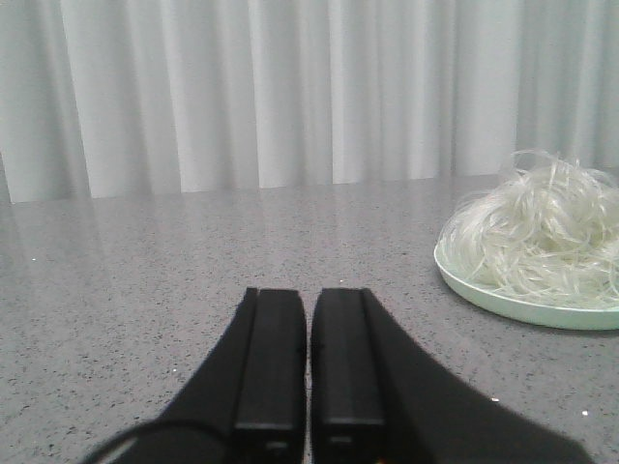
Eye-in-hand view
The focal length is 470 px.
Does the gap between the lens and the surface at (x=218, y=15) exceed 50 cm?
yes

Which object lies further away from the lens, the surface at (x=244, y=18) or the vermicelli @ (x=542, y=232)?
surface at (x=244, y=18)

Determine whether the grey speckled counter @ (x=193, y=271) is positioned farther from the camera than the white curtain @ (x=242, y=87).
no

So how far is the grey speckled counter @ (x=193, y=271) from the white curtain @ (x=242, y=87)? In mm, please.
399

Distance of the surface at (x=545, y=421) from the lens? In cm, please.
24.2

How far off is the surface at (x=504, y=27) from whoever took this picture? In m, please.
0.740

